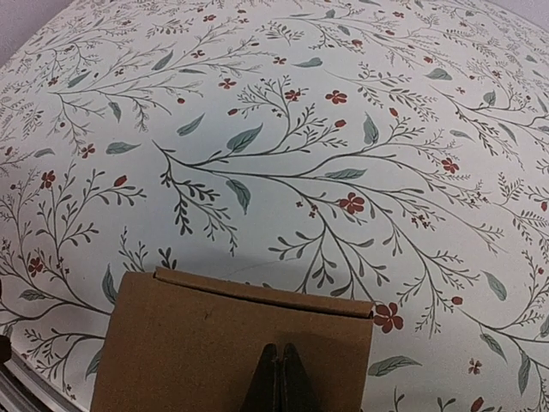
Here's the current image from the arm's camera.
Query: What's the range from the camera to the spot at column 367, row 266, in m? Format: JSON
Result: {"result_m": 0.163}
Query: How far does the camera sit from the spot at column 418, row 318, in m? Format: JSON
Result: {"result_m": 0.148}
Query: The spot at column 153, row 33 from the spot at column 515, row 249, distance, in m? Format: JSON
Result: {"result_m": 0.417}
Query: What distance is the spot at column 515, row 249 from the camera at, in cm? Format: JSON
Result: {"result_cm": 16.1}
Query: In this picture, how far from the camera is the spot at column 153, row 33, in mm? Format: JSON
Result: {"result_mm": 287}
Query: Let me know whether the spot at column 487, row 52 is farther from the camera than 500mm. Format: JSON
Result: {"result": false}
